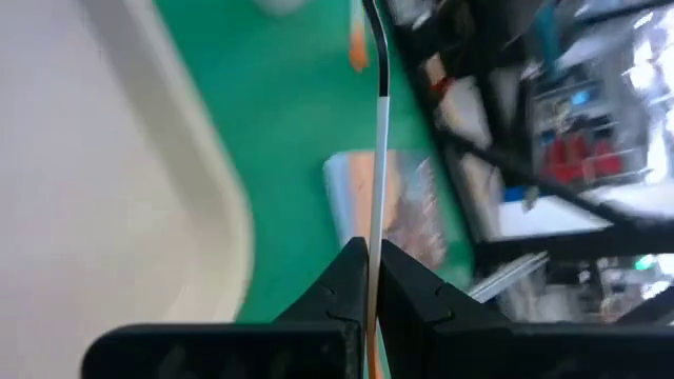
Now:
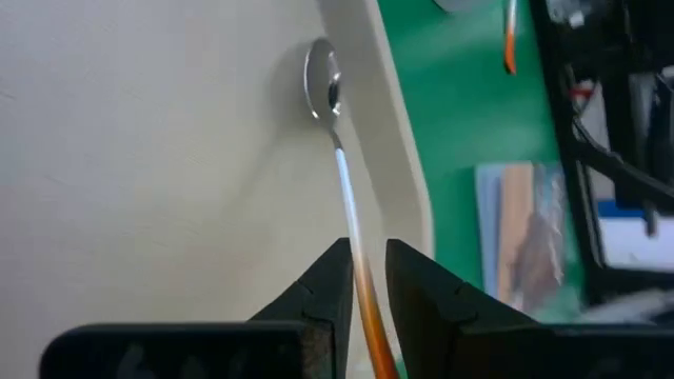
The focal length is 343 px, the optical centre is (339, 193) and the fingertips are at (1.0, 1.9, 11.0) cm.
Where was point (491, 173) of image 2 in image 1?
[344, 161]
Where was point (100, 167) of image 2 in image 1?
out of view
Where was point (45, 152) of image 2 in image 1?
out of view
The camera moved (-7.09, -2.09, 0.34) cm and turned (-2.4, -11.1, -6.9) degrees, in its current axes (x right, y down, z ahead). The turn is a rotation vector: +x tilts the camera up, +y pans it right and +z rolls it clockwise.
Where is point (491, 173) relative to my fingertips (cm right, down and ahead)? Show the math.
In image 1: (344, 161)
Lens distortion: small
Corrected for the turn = (344, 161) rotated by (2.4, 11.1, 6.9) degrees = (416, 150)
Parallax in x = 416 − 491 = -75 px
Pixels from centre = 416 − 339 = 77 px
Depth = (focal length × move right − pixels from centre × move ahead) ÷ parallax = (343 × (-7.09) − 77 × 0.34) ÷ (-75) = (-2431.87 − 26.18) ÷ (-75) = -2458.05 ÷ (-75) = 32.8 cm
Right of the camera = (x − centre x) × depth ÷ focal length = (491 − 339) × 32.8 ÷ 343 = 14.5 cm
Down from the camera = (y − centre y) × depth ÷ focal length = (173 − 193) × 32.8 ÷ 343 = -1.9 cm
From the fingertips = (right, down, depth) − fingertips = (14.5, -1.9, 32.8) − (1.0, 1.9, 11.0) = (13.5, -3.8, 21.8) cm
Would closing now pinch that exact spot? no
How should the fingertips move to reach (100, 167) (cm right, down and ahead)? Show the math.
In image 1: out of view, so can't triangulate
Depth ≈ 10.6 cm
Right of the camera = (x − centre x) × depth ÷ focal length = (100 − 339) × 10.6 ÷ 343 = -7.4 cm
Down from the camera = (y − centre y) × depth ÷ focal length = (167 − 193) × 10.6 ÷ 343 = -0.8 cm
From the fingertips = (right, down, depth) − fingertips = (-7.4, -0.8, 10.6) − (1.0, 1.9, 11.0) = (-8.4, -2.7, -0.4) cm
Would closing now pinch that exact spot? no
